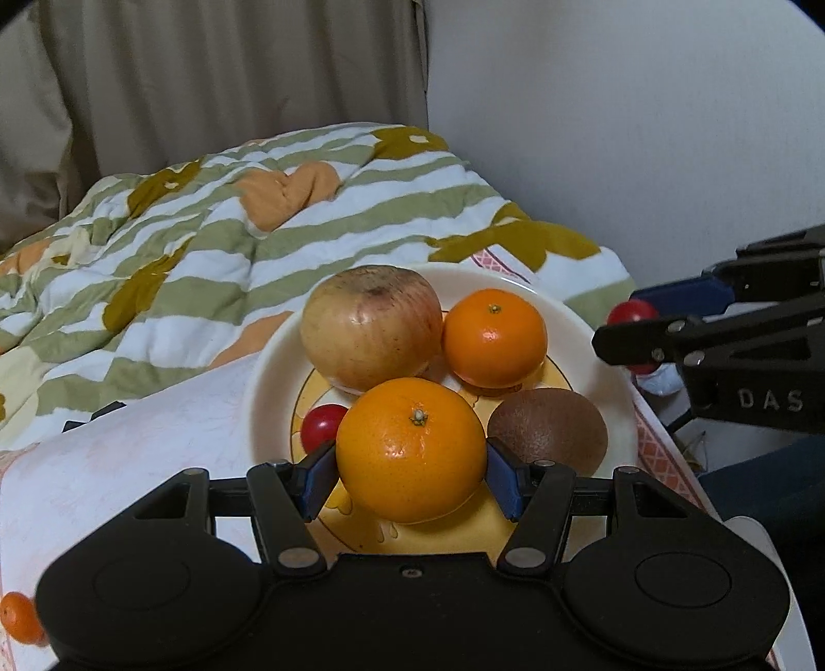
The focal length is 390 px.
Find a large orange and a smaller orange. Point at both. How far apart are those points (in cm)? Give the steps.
Large orange: at (411, 449), depth ≈ 12.4 cm
Smaller orange: at (494, 338), depth ≈ 19.5 cm
Offset in the image plane ≈ 5.8 cm
Depth offset = 19.5 − 12.4 = 7.1 cm
Distance = √(offset in the image plane² + depth offset²) = √(5.8² + 7.1²) = 9.2 cm
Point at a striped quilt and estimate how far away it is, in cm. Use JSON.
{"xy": [205, 232], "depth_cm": 56.5}
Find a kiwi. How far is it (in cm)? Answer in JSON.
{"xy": [549, 428], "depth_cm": 16.4}
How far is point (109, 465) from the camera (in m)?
0.185
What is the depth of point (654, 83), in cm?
41.1
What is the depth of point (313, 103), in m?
1.038
